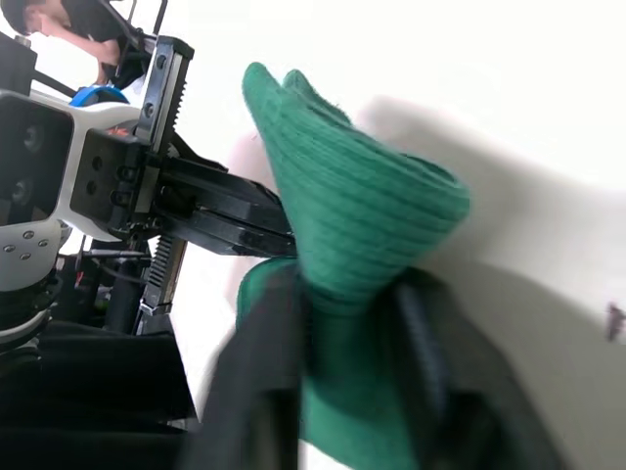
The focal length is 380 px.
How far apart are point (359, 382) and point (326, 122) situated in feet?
0.18

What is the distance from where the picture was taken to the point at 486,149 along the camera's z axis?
10.1 centimetres

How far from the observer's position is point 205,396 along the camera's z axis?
0.200 feet

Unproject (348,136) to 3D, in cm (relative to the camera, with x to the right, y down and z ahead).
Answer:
(0.7, -1.7, 6.9)

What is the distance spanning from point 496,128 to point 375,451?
8.6 centimetres

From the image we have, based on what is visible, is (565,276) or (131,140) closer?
(565,276)

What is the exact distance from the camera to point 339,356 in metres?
0.08

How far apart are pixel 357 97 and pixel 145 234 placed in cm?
11.2

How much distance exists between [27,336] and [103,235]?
0.18 meters

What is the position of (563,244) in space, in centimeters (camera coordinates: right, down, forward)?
(5.6, 0.3, 8.4)

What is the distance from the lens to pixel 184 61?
159 millimetres

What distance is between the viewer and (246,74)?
0.11m

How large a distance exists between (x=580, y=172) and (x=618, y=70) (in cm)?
2.3

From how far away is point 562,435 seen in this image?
0.257 feet

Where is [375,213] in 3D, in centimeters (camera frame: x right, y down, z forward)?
(1.1, -0.3, 6.8)

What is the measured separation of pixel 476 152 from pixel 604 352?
5.5 cm

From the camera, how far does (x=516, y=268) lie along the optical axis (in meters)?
0.09

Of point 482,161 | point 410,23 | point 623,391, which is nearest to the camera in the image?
point 623,391

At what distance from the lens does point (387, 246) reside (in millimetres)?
70

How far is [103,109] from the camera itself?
0.18 meters

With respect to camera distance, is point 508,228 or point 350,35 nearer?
point 508,228

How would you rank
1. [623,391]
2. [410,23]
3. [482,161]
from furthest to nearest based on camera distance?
[410,23] → [482,161] → [623,391]

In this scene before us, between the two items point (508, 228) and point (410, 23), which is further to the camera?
point (410, 23)
